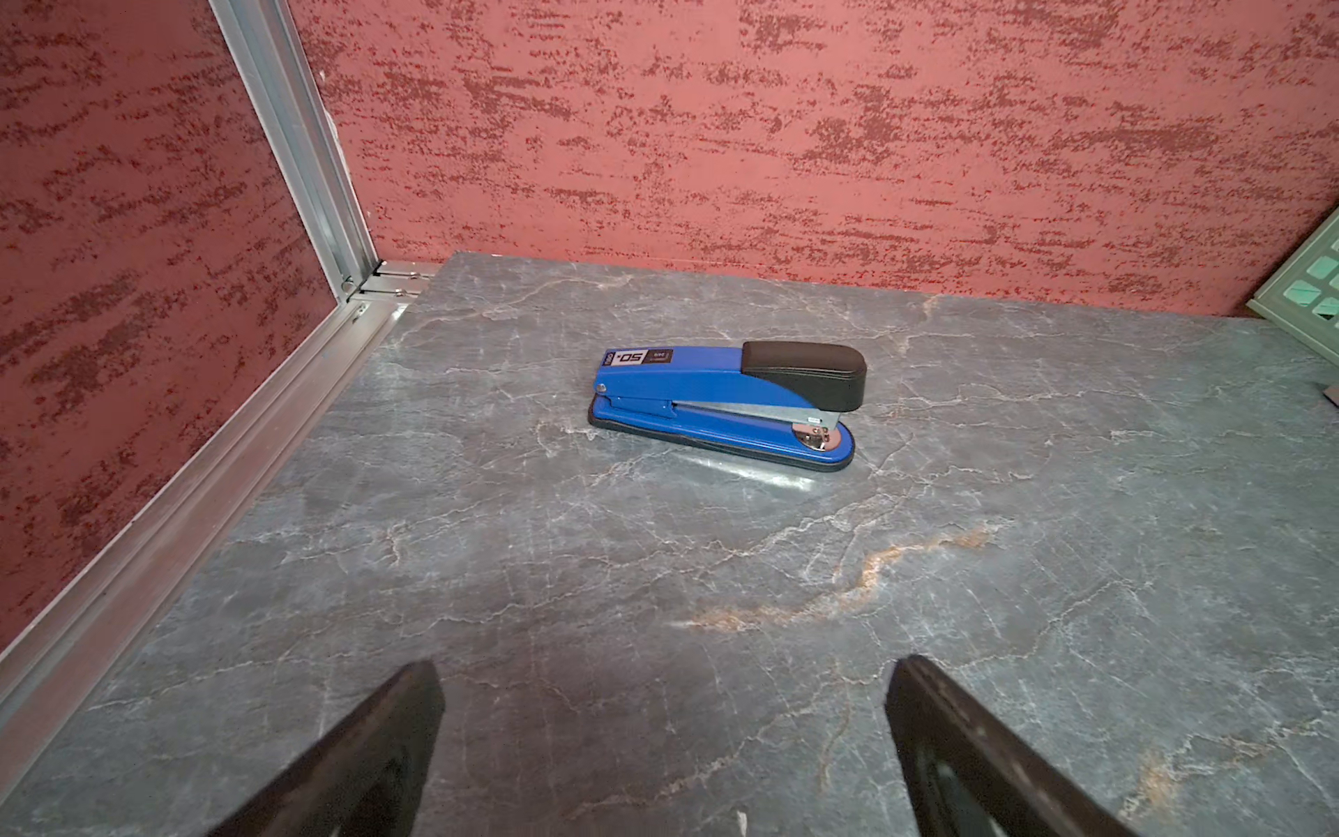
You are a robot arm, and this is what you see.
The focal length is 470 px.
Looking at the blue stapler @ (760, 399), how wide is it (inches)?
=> I'd estimate 2.2in.
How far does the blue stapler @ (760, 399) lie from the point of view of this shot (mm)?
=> Close to 250mm.
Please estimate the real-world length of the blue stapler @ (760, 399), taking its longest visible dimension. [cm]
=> I'd guess 13.9cm.
